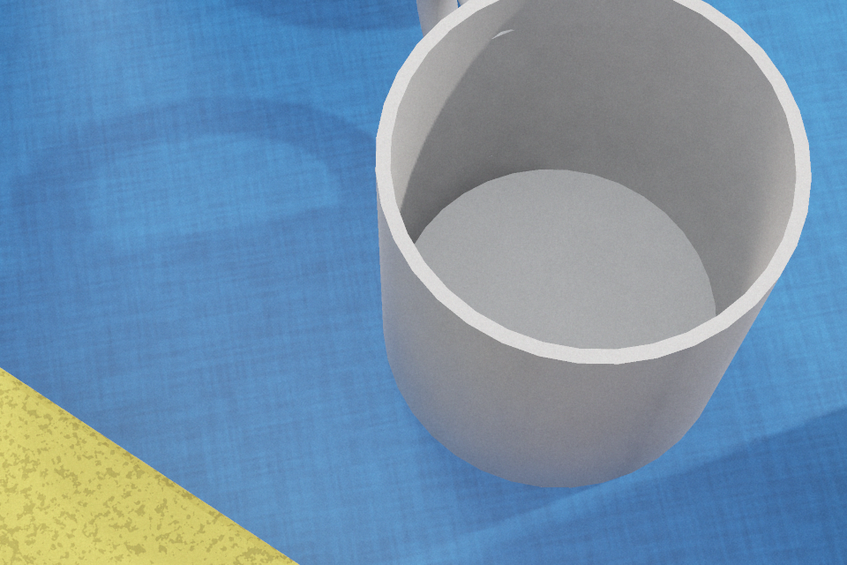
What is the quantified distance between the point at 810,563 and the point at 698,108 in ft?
0.376

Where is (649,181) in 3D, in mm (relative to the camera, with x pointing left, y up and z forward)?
(-58, 26, 415)

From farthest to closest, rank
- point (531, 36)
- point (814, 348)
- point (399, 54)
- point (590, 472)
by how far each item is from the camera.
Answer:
point (399, 54) → point (814, 348) → point (590, 472) → point (531, 36)

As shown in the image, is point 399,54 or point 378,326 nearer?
point 378,326

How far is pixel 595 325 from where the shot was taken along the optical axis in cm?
41.1

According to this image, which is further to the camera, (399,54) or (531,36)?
(399,54)

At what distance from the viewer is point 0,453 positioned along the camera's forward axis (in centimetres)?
36.1

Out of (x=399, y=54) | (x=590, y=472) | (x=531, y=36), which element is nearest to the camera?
(x=531, y=36)

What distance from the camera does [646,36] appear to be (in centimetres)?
35.7

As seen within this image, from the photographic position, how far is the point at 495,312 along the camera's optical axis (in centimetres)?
41.2

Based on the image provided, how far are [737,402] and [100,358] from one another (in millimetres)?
161

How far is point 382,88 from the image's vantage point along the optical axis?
0.440 metres

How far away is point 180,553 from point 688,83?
15.3cm

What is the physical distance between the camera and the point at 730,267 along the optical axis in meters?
0.392

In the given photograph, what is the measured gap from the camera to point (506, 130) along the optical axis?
401 mm

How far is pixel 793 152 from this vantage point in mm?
328

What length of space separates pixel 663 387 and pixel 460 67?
0.083 meters

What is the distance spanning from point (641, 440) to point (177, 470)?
11.5 cm

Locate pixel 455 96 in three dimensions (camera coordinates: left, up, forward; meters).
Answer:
(-0.007, 0.042, 0.368)

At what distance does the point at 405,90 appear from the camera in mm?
332

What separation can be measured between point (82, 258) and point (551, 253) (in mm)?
121

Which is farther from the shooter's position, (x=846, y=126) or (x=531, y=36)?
(x=846, y=126)

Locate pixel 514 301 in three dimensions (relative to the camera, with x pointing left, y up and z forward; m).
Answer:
(-0.023, -0.005, 0.413)
